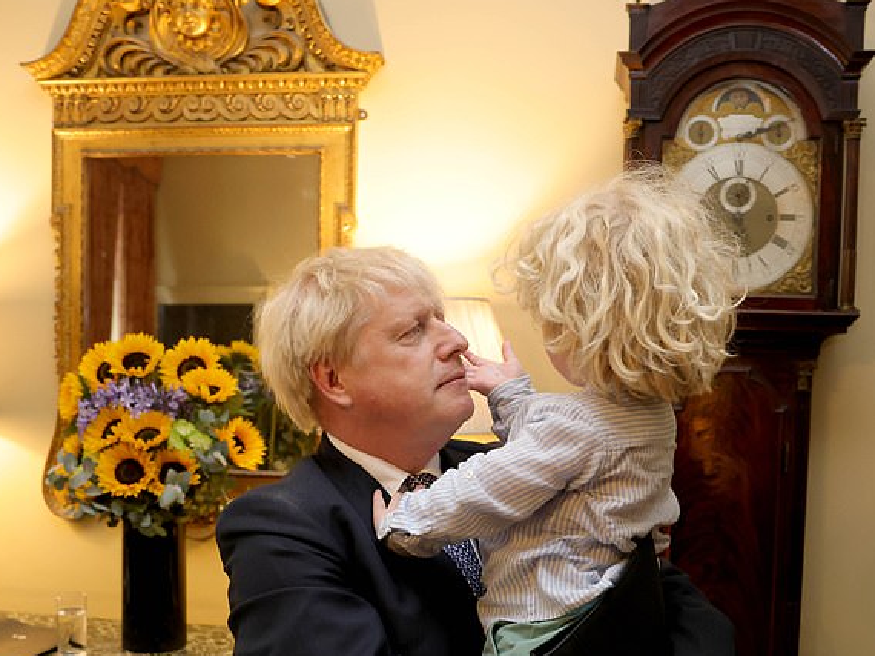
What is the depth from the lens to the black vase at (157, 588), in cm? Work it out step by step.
Edges: (170, 525), (169, 653)
Physical size parallel to the image plane ≈ 29.5 cm
Size in pixels = √((170 − 169)² + (653 − 525)²) = 128 px
Focal length ≈ 970 px
Depth = focal length × physical size ÷ size in pixels = 970 × 29.5 ÷ 128 = 223.6 cm
